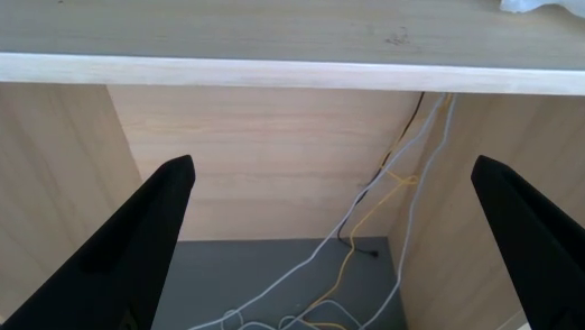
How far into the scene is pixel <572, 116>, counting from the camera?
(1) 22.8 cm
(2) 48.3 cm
(2) 48.3 cm
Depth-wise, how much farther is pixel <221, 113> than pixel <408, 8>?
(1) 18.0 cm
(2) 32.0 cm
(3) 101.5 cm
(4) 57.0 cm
(4) 57.0 cm
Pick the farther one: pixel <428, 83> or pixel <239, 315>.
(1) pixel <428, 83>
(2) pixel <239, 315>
(2) pixel <239, 315>
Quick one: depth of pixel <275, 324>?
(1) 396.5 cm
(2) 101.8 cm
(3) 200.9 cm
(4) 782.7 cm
(2) 101.8 cm
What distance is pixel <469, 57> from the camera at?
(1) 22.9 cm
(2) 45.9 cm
(1) 22.9 cm
